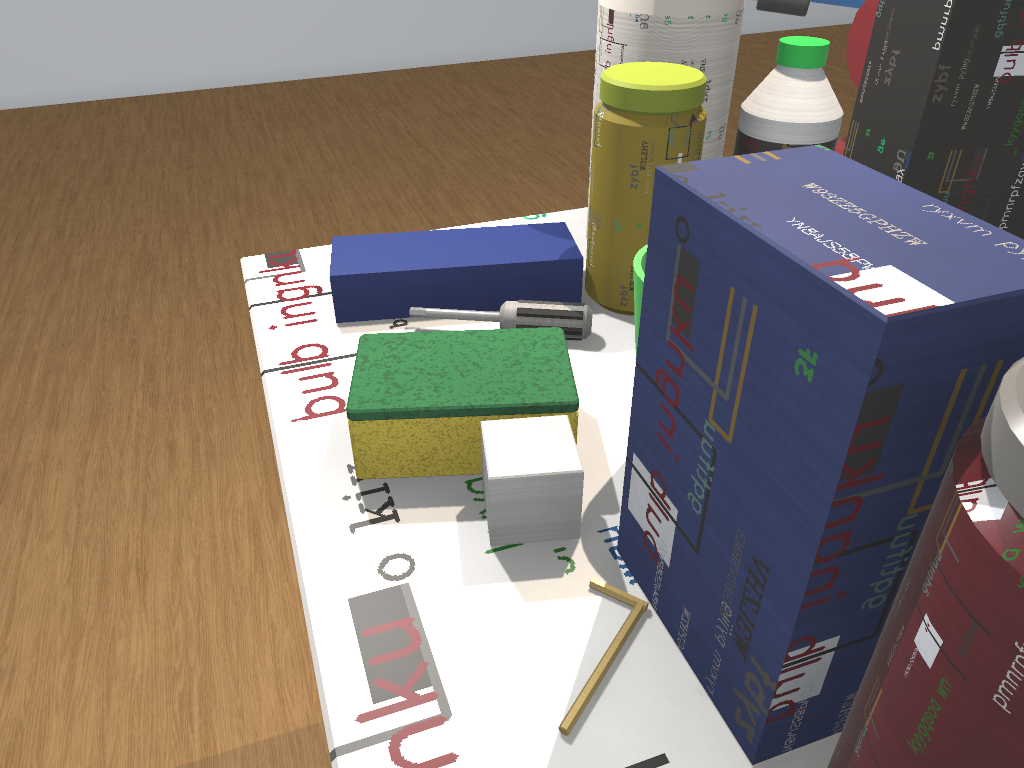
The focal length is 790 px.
closer to viewer the hex key at [609, 653] vs the block at [453, 270] ... The hex key
farthest of the sponge at [449, 395] and the box at [800, 417] ... The sponge
the spot at pixel [908, 149] camera range ... 347 mm
closest to lens, the spot at pixel [362, 222] or the spot at pixel [377, 435] ... The spot at pixel [377, 435]
lens-to-spot at pixel [356, 147] distance ... 2775 mm
measured depth of the spot at pixel [867, 69] ... 371 mm
the spot at pixel [1006, 551] distance from lens ... 141 mm
the spot at pixel [296, 218] observed depth ... 2254 mm
